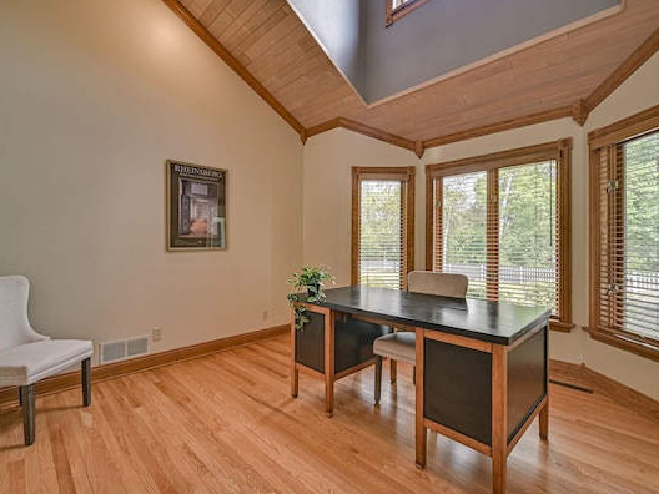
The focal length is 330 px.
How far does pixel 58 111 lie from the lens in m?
2.60

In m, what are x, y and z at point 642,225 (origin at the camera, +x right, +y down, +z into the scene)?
(2.27, -0.16, 2.45)

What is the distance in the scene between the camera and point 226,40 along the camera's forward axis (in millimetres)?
3449

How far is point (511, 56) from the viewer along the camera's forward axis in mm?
2498

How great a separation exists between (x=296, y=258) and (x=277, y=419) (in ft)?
7.24

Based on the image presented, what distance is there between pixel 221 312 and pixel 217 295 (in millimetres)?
197

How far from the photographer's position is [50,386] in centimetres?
257

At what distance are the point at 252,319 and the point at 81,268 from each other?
176 centimetres

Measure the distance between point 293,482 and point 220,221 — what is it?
257 cm

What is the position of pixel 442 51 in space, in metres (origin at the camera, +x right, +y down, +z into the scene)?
(0.96, -1.66, 2.82)

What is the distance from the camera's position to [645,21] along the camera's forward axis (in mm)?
2078

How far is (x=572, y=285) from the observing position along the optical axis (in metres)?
3.04

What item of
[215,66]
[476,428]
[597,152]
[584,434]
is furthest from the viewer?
[215,66]

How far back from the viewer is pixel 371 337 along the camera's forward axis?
2677 millimetres

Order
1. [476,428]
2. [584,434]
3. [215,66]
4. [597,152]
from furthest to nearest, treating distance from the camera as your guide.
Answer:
[215,66] → [597,152] → [584,434] → [476,428]

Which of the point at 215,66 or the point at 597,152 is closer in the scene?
the point at 597,152

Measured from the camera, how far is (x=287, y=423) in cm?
221

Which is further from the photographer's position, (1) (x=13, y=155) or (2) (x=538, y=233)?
(2) (x=538, y=233)

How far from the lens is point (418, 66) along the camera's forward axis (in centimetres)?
299

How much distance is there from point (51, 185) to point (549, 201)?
4321 mm

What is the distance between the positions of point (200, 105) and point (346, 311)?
2.67m

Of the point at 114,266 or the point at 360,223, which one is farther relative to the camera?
the point at 360,223

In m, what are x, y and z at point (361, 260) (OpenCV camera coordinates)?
(0.38, 0.15, 4.02)
